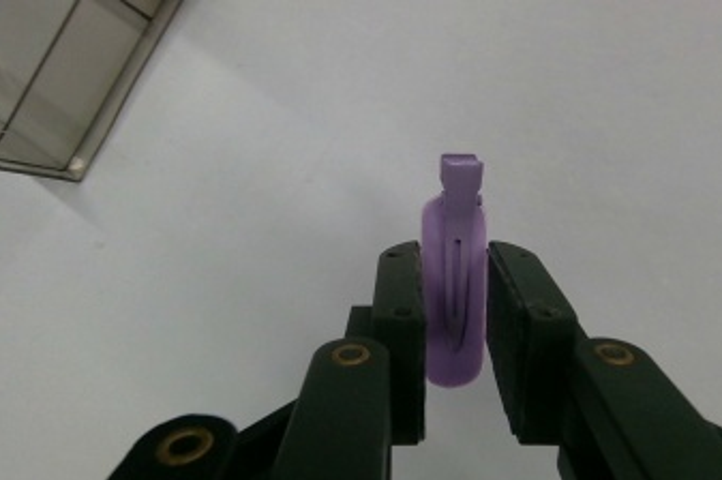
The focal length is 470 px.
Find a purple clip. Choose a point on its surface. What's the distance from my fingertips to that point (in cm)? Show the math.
Where the fingertips would meet: at (453, 284), depth ≈ 11.2 cm
Purple clip: at (453, 230), depth ≈ 9.4 cm
Forward = object depth − fingertip depth = 9.4 − 11.2 = -1.8 cm
Right of the fingertips ≈ -0.2 cm
Down from the fingertips ≈ -1.2 cm
Distance = √(forward² + right² + down²) = √((-1.8)² + (-0.2)² + (-1.2)²) = 2.2 cm
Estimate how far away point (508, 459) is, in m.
0.155
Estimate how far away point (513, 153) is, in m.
0.155
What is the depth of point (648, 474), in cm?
5.0
